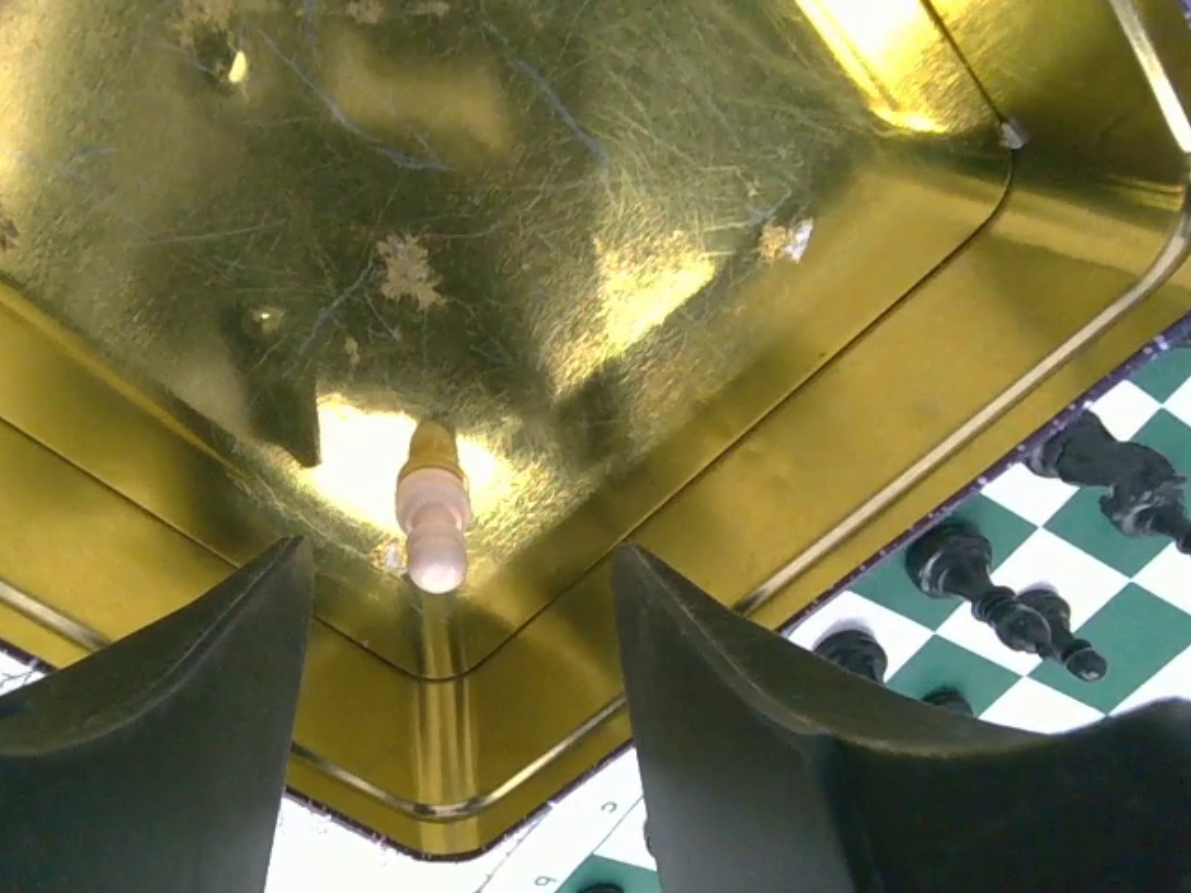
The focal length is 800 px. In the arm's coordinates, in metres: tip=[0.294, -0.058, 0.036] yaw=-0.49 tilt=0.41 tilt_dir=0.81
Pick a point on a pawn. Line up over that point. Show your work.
Pawn: pixel (1083, 456)
Where the gripper would land: (463, 548)
Gap right in the picture ≈ 0.138 m
Gap up in the picture ≈ 0.005 m
Picture right, in the arm's axes = (cos(yaw), sin(yaw)) = (cos(-0.49), sin(-0.49)) = (0.882, -0.471)
Picture up, in the arm's axes = (-sin(yaw), cos(yaw)) = (0.471, 0.882)
Move = gap right × picture right + gap up × picture up = 0.138 × (0.882, -0.471) + 0.005 × (0.471, 0.882) = (0.124, -0.061) m
Goal = tip + move = (0.294, -0.058) + (0.124, -0.061) = (0.418, -0.119) m
Length of the move = √(0.124² + (-0.061)²) = 0.138 m
Already lined up (within 0.02 m)? 0.138 ≥ 0.02, so no
